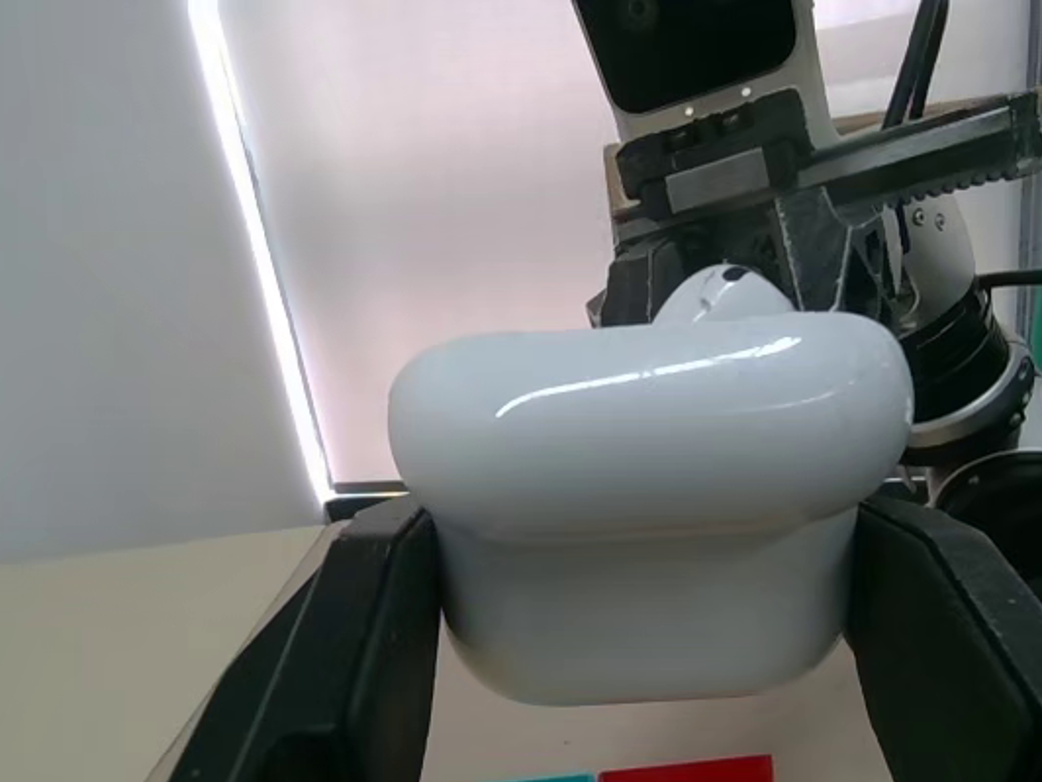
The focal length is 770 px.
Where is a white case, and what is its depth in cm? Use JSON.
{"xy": [651, 490], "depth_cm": 7.6}
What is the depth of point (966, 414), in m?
0.290
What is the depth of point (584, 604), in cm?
9.0
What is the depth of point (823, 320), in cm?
7.8
